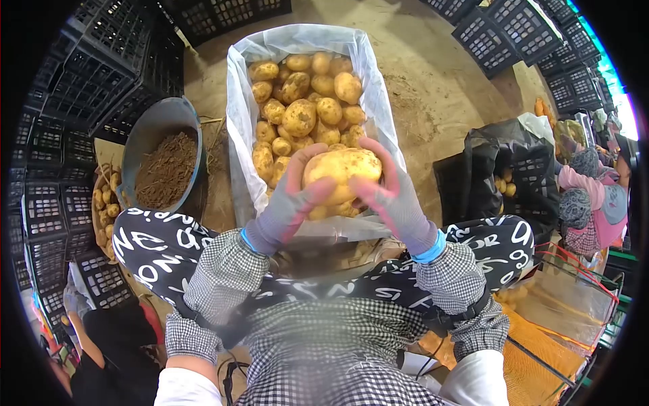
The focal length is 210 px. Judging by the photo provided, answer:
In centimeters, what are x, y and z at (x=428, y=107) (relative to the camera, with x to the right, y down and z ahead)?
(39.2, -39.2, 68.0)

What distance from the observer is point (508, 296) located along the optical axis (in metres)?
0.604

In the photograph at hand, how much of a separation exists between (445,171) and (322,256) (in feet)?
1.674

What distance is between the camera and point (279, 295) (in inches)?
14.31

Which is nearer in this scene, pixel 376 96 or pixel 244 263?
pixel 244 263

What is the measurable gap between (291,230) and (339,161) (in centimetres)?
10.7

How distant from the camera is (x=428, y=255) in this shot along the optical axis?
10.09 inches

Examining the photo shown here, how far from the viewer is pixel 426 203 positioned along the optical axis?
2.301ft

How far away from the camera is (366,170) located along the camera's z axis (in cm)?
24.9

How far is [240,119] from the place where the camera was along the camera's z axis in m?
0.385

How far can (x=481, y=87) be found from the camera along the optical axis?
744mm

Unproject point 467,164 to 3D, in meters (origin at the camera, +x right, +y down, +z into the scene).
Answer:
(0.367, -0.112, 0.452)

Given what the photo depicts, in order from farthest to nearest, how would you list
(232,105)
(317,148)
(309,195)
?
(232,105) > (317,148) > (309,195)

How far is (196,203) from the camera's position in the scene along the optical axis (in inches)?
26.42

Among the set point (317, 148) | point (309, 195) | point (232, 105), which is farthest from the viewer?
point (232, 105)

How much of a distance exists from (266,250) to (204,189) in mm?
532

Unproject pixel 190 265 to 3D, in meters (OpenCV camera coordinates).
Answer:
(-0.227, 0.095, 0.278)

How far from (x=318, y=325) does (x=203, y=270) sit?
21.3 cm

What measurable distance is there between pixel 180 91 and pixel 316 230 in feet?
2.800

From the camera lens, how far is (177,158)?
1.898 feet

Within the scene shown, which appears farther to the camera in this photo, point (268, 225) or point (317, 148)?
point (317, 148)

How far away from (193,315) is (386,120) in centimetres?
50.4
